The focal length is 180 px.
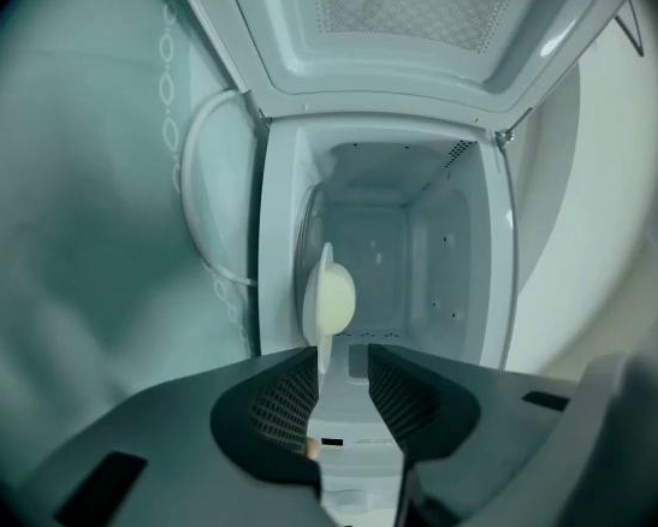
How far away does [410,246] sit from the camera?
1.248 ft

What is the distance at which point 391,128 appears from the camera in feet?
0.464

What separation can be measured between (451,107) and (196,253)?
0.749 ft

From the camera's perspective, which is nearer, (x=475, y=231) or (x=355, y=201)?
(x=475, y=231)

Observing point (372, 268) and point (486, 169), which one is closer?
point (486, 169)

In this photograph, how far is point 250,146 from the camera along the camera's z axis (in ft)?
0.480

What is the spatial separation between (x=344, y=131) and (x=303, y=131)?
0.130ft

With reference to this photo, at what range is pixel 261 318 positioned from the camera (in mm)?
153

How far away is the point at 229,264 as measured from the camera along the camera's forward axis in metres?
0.138

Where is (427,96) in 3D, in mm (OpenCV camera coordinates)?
(78, -137, 102)

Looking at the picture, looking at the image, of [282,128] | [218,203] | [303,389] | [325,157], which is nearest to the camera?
[303,389]

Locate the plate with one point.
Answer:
(324, 311)

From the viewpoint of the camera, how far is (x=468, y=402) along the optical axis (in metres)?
0.035

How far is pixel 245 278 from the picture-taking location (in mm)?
159

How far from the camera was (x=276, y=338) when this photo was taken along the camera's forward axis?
0.502 ft

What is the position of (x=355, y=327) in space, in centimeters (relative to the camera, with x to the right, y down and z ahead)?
(6.2, 15.5, 41.8)

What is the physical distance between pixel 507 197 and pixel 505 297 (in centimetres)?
9.6
